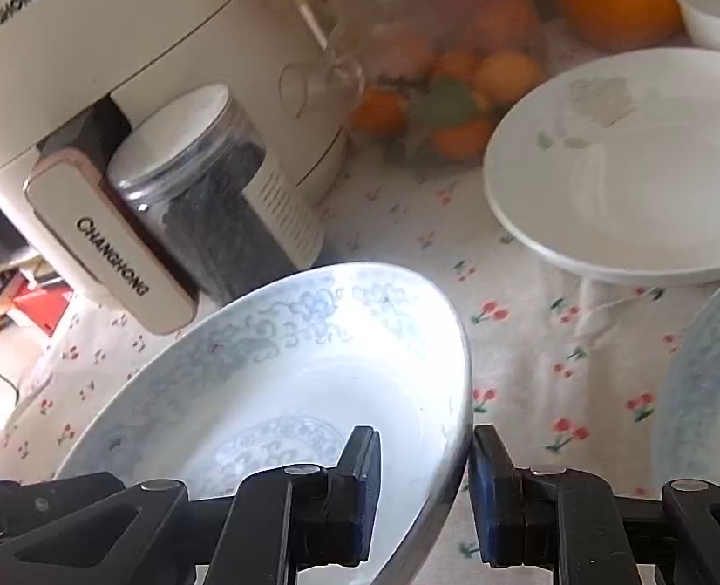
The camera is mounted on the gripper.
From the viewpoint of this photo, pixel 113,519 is 8.1 cm away.
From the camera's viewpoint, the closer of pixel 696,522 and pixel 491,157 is pixel 696,522.
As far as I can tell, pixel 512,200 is 30.3 cm from the camera.
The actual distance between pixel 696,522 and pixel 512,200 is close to 24.4 cm.
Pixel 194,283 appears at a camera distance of 33.5 cm.
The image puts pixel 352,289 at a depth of 19.6 cm.
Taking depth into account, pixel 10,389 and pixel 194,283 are 98.6 cm apart.
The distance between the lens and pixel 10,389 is 110.7 cm.
